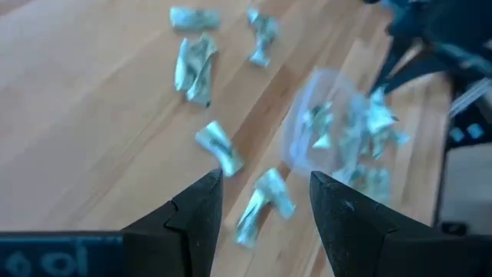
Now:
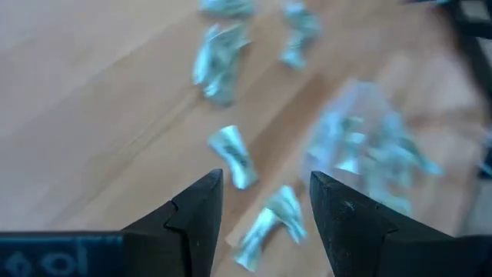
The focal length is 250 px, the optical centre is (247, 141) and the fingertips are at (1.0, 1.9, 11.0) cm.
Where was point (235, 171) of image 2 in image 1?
[223, 161]
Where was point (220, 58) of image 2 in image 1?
[194, 66]
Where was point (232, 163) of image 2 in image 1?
[220, 154]
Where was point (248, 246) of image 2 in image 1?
[244, 225]
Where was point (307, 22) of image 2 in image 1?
[269, 25]
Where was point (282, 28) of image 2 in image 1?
[247, 33]
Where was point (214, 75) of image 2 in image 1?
[192, 81]
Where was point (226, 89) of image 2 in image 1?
[204, 91]
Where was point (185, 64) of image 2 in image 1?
[165, 75]
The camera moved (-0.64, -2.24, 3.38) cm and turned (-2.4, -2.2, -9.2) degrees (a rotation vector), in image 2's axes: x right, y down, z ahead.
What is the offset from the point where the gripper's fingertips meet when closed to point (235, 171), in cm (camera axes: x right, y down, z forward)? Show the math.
Same point in image 1: (223, 161)
Lens distortion: small
With the camera's turn undone = (223, 161) rotated by (2.4, 2.2, 9.2) degrees = (231, 147)
Shift in y = 147 - 171 = -24 px
Pixels from centre = 147 - 141 = 6 px
Depth = (focal length * move down - pixels from centre * move ahead) / shift = (250 * (-2.24) - 6 * 3.38) / (-24) = (-560 - 20.28) / (-24) = -580.28 / (-24) = 24.2 cm
Right of the camera = (x - centre x) * depth / focal length = (235 - 247) * 24.2 / 250 = -1.2 cm
Down from the camera = (y - centre y) * depth / focal length = (171 - 141) * 24.2 / 250 = 2.9 cm
From the fingertips = (right, down, depth) - fingertips = (-1.2, 2.9, 24.2) - (1.0, 1.9, 11.0) = (-2.2, 1.0, 13.2) cm
Is that point where the fingertips would close? no
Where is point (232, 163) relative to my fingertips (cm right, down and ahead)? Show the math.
Same point in image 1: (220, 154)
Lens distortion: small
With the camera's turn undone = (220, 154) rotated by (2.4, 2.2, 9.2) degrees = (229, 140)
Shift in y = 140 - 163 = -23 px
Pixels from centre = 140 - 141 = -1 px
Depth = (focal length * move down - pixels from centre * move ahead) / shift = (250 * (-2.24) - (-1) * 3.38) / (-23) = (-560 - (-3.38)) / (-23) = -556.62 / (-23) = 24.2 cm
Right of the camera = (x - centre x) * depth / focal length = (232 - 247) * 24.2 / 250 = -1.5 cm
Down from the camera = (y - centre y) * depth / focal length = (163 - 141) * 24.2 / 250 = 2.1 cm
From the fingertips = (right, down, depth) - fingertips = (-1.5, 2.1, 24.2) - (1.0, 1.9, 11.0) = (-2.5, 0.2, 13.2) cm
Is that point where the fingertips would close? no
